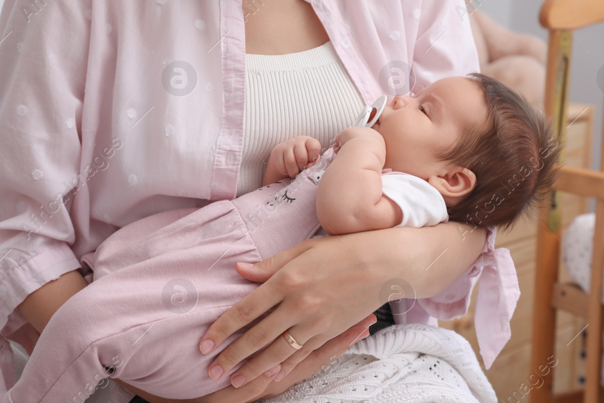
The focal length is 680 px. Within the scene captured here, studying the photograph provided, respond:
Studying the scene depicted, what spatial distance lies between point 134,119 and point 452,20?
532 millimetres

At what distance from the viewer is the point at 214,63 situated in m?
0.92

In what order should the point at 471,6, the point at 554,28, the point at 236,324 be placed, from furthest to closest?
the point at 471,6 → the point at 554,28 → the point at 236,324

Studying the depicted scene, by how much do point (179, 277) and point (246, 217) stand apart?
11 centimetres

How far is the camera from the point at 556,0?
5.31 ft

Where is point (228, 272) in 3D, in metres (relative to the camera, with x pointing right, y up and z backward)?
(-0.09, -0.09, -0.83)

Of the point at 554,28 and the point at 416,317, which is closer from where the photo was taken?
the point at 416,317

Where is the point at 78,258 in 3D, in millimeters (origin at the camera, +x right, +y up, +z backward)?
(-316, -80, -956)

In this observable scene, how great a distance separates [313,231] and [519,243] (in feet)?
4.08

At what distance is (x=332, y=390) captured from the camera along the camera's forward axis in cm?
85

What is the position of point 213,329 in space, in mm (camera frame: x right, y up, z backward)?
(-102, -148, -786)

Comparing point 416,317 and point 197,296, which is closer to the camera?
point 197,296

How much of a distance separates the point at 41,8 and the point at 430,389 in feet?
2.29

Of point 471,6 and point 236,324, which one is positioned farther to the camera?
point 471,6

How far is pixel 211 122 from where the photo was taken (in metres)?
0.90

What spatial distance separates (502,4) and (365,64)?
203cm

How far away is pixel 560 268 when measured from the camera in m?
1.96

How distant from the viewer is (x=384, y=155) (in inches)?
34.7

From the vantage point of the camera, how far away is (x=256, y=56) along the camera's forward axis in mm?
944

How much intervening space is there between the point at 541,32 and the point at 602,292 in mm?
1512

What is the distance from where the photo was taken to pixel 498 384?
2016 mm

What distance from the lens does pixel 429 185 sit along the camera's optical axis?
882mm

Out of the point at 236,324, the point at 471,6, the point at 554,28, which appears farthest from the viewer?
the point at 471,6
